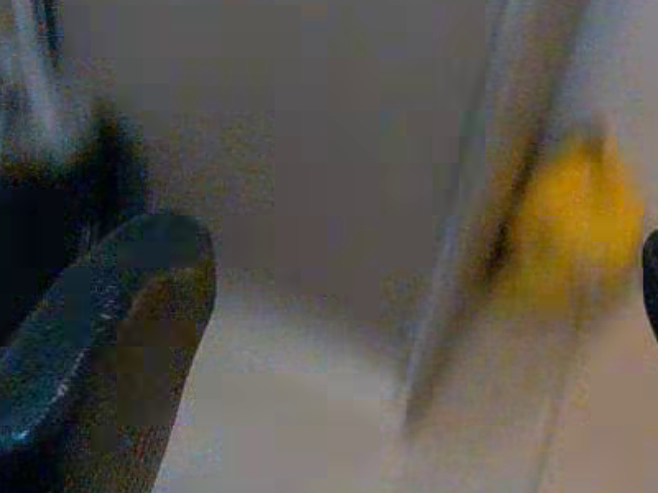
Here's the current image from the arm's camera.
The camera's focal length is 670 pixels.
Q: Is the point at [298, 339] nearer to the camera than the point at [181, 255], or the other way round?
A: The point at [181, 255]
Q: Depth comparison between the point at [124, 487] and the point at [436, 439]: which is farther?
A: The point at [436, 439]
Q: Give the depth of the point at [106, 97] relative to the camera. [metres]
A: 0.888 m
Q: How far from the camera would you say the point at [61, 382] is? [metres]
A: 0.064 m
